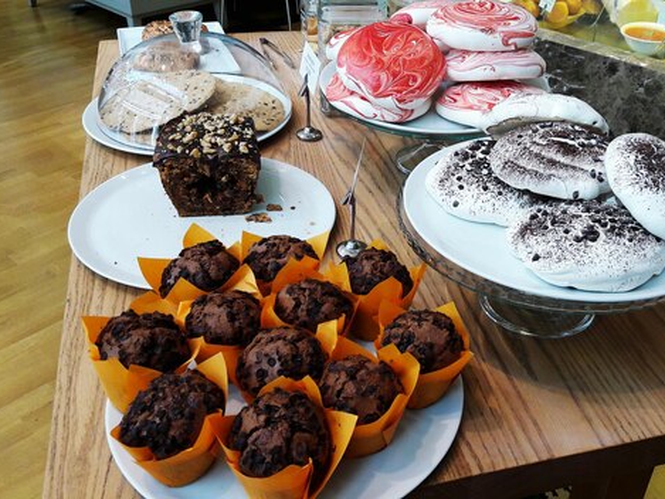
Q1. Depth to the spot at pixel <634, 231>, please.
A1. I'd estimate 926 mm.

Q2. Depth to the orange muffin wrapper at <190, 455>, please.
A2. I'd estimate 822 mm.

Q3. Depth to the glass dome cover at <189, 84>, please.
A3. I'd estimate 1377 mm.

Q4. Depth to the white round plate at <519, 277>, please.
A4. I'd estimate 919 mm.

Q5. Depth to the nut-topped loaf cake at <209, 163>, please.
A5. I'd estimate 1166 mm.

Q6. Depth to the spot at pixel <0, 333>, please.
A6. I'd estimate 1733 mm.

